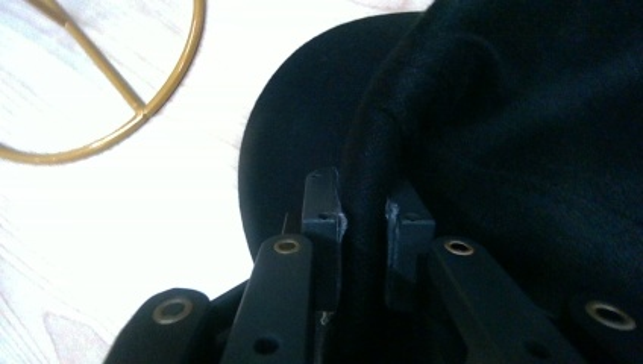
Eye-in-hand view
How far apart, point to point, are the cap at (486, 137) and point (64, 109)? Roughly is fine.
around 0.21 m
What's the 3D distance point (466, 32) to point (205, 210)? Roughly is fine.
around 0.13 m
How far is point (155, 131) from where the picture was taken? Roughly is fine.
around 0.17 m
